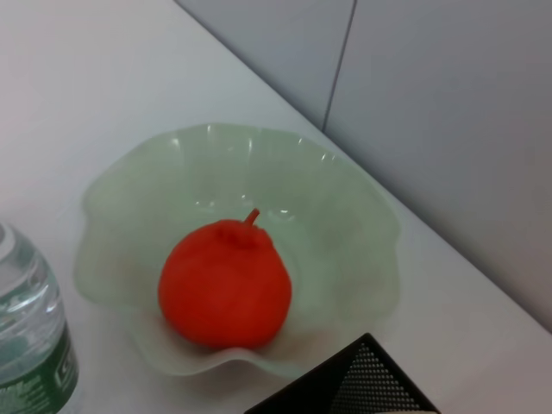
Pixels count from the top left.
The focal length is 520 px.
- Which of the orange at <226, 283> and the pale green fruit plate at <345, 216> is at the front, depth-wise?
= orange
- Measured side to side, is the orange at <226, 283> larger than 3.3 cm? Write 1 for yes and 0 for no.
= 1
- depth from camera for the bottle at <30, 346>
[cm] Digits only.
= 22.6
